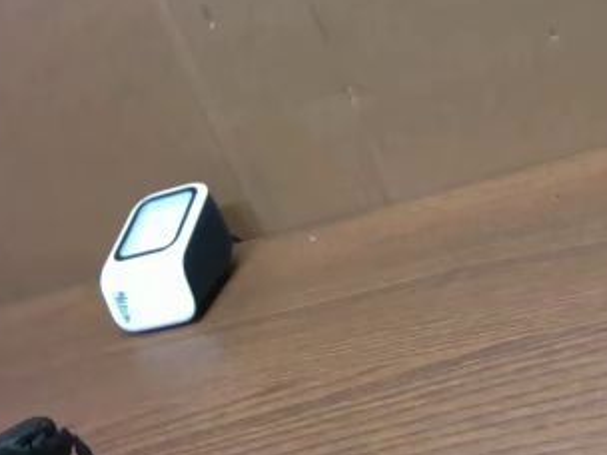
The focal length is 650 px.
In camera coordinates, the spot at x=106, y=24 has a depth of 656 millimeters.
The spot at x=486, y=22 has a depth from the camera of 548 millimeters.
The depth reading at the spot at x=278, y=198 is 697 millimeters.
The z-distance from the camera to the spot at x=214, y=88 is 656 millimeters.
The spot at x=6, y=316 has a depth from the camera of 824 millimeters.
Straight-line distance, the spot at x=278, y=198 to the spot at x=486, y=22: 280 millimeters.
